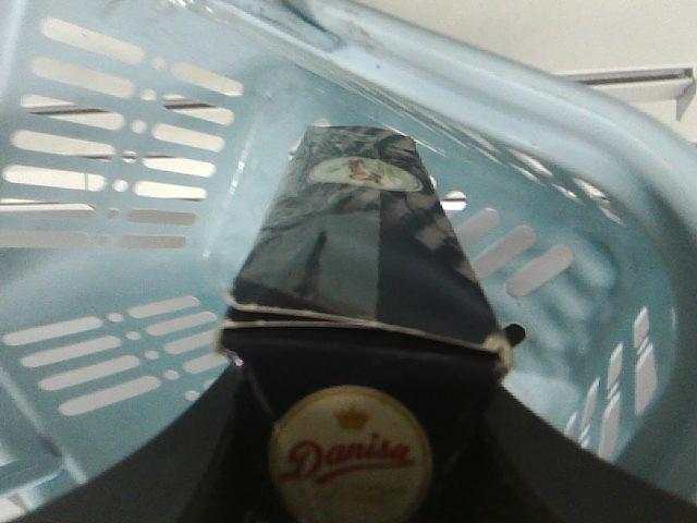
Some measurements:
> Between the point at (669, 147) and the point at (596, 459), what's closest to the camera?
the point at (596, 459)
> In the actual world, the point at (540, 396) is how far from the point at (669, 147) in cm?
around 20.1 cm
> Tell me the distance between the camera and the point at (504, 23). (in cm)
around 33.2 cm
